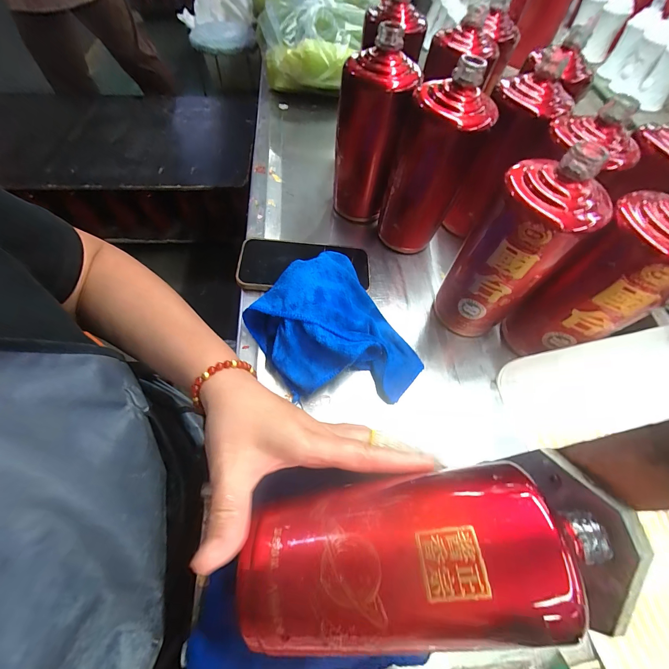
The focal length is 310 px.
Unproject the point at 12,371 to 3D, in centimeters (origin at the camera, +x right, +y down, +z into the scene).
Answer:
(-17.6, 2.1, 17.2)

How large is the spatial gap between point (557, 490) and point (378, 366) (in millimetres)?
174

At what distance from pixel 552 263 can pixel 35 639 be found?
1.303 feet

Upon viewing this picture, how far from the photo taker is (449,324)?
364mm

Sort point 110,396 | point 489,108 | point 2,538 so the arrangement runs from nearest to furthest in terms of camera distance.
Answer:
point 2,538
point 110,396
point 489,108

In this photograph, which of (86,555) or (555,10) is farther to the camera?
(555,10)

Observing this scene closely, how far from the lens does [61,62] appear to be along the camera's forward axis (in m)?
1.034

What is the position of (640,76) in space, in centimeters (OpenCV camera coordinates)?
(52.6, -44.4, 53.9)

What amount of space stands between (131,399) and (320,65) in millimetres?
572

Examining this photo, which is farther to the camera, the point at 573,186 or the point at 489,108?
the point at 489,108

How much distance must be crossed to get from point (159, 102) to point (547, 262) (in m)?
1.383

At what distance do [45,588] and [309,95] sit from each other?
690 mm

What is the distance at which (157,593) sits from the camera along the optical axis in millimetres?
206

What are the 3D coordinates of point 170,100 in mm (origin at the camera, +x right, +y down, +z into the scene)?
(-567, -809, 1082)

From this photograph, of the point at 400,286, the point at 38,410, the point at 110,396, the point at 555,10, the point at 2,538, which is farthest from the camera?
the point at 555,10

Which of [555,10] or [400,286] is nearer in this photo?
[400,286]

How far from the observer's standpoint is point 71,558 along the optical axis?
177 mm

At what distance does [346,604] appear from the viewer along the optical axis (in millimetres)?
152

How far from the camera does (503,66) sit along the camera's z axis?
471 mm

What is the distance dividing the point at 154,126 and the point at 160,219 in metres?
0.356

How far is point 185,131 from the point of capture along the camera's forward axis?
1.087 m

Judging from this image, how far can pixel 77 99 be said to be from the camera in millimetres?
1082

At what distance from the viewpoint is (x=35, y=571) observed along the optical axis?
6.35 inches
